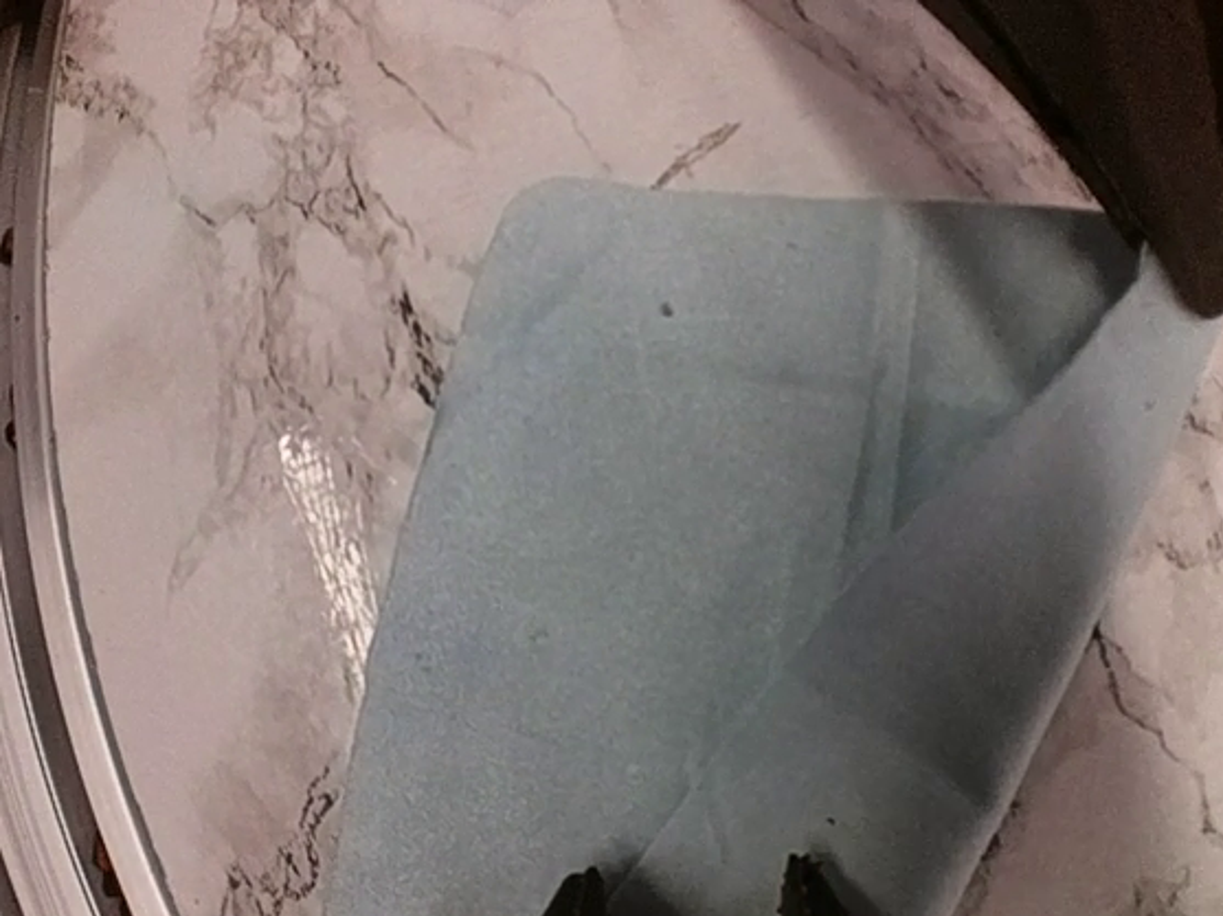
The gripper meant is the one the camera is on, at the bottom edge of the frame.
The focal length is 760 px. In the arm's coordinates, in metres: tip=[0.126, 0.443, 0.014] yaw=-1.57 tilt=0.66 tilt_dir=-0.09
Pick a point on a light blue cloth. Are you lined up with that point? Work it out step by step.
Light blue cloth: at (659, 550)
Where the gripper would land if lowered vertically: (692, 900)
Error right in the image: about -0.003 m
Error up in the image: about 0.049 m
Image right, in the arm's axes = (cos(yaw), sin(yaw)) = (cos(-1.57), sin(-1.57)) = (0.001, -1.000)
Image up, in the arm's axes = (-sin(yaw), cos(yaw)) = (1.000, 0.001)
Move = error right * image right + error up * image up = -0.003 * (0.001, -1.000) + 0.049 * (1.000, 0.001) = (0.049, 0.003) m
Goal = tip + move = (0.126, 0.443) + (0.049, 0.003) = (0.175, 0.446) m
Distance to move = sqrt(0.049^2 + 0.003^2) = 0.049 m
Lined up (within 0.02 m)? 0.049 >= 0.02, so no
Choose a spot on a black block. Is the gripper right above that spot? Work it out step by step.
Black block: at (1186, 132)
Where the gripper would land if lowered vertically: (692, 900)
Error right in the image: about 0.038 m
Error up in the image: about 0.072 m
Image right, in the arm's axes = (cos(yaw), sin(yaw)) = (cos(-1.57), sin(-1.57)) = (0.001, -1.000)
Image up, in the arm's axes = (-sin(yaw), cos(yaw)) = (1.000, 0.001)
Move = error right * image right + error up * image up = 0.038 * (0.001, -1.000) + 0.072 * (1.000, 0.001) = (0.072, -0.038) m
Goal = tip + move = (0.126, 0.443) + (0.072, -0.038) = (0.198, 0.405) m
Distance to move = sqrt(0.072^2 + (-0.038)^2) = 0.081 m
Lined up (within 0.02 m)? 0.081 >= 0.02, so no
